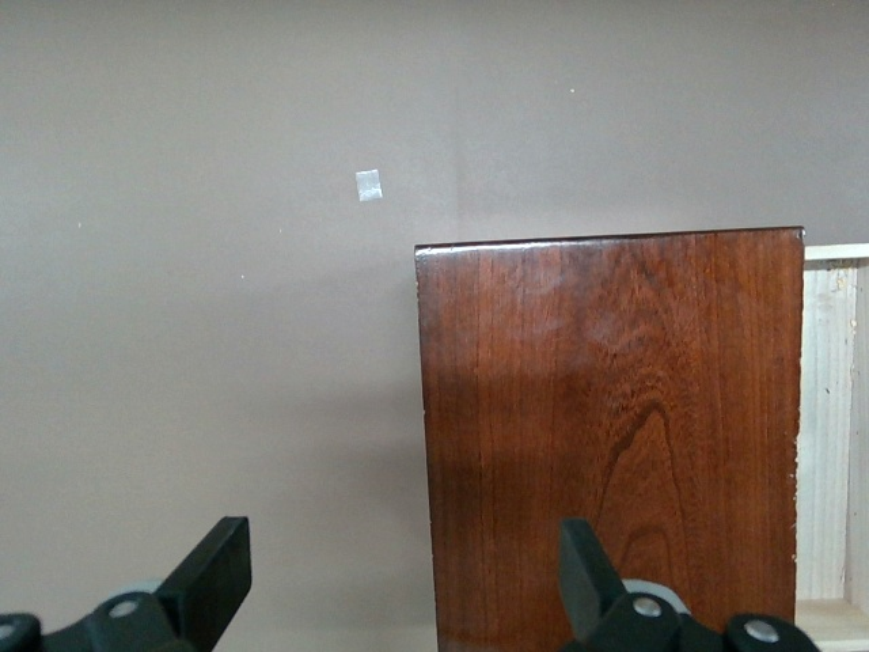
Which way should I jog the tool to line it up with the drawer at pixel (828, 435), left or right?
Right.
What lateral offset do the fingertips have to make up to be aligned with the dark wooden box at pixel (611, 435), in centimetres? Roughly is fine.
Right: 13 centimetres.
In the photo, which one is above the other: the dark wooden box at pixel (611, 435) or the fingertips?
The dark wooden box at pixel (611, 435).
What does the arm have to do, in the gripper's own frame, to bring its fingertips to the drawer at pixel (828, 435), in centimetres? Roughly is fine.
Right: 34 centimetres, then down: 5 centimetres, then forward: 28 centimetres.
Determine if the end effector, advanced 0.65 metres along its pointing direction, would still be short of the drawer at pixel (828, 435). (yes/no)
No.
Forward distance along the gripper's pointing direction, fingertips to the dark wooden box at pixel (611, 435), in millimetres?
About 193 millimetres.
